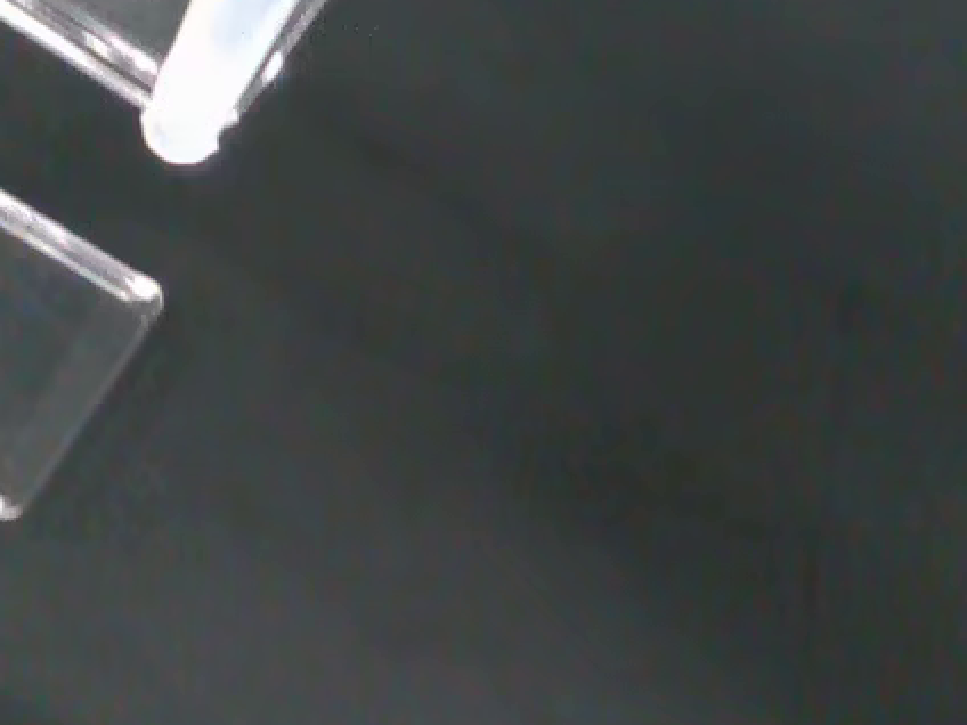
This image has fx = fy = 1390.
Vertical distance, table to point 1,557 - 0.0 centimetres.
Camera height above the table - 38.7 centimetres.
